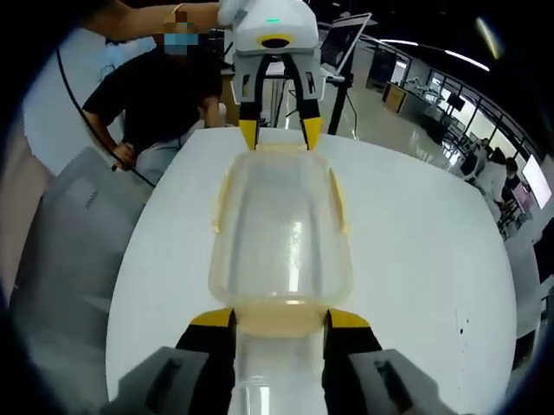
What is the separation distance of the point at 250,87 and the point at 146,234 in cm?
25.7

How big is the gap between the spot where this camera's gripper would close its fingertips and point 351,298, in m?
0.117

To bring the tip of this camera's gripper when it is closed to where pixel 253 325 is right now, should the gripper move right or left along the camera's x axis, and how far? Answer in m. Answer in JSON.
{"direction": "left", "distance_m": 0.028}

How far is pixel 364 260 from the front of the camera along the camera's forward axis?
23.4 cm

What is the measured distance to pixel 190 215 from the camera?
0.846 ft

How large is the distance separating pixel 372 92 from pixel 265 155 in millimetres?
6268

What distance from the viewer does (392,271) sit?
225 mm

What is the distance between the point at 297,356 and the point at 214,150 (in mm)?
401

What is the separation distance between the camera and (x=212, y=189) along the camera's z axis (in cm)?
29.1

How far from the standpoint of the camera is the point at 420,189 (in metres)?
0.344

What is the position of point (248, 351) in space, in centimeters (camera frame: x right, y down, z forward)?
(-3.3, 14.2, 16.1)

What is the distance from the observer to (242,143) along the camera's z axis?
0.376m

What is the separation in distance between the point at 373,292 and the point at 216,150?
39.4cm

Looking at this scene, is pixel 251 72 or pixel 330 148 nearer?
pixel 251 72

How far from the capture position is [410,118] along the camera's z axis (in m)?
2.944

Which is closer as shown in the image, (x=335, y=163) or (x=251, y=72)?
(x=251, y=72)

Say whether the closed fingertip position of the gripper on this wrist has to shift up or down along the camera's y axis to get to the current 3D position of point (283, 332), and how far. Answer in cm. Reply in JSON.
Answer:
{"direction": "down", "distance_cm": 2.0}

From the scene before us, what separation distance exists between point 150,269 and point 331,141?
18.14 inches

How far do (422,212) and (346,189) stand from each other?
19.0 centimetres

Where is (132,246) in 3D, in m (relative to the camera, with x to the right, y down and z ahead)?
(-0.229, 0.039, 0.217)

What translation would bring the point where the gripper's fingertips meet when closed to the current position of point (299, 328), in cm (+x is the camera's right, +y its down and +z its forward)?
(0.3, 1.6, -2.1)

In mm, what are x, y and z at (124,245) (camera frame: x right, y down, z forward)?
(-261, 41, 224)

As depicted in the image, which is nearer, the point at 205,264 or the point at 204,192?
the point at 205,264

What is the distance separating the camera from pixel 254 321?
0.107m

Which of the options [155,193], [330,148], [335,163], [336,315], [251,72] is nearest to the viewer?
[336,315]

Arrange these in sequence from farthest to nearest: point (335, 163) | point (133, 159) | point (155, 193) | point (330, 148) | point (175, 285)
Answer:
point (133, 159) > point (330, 148) > point (335, 163) > point (155, 193) > point (175, 285)

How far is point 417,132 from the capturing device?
8.752 ft
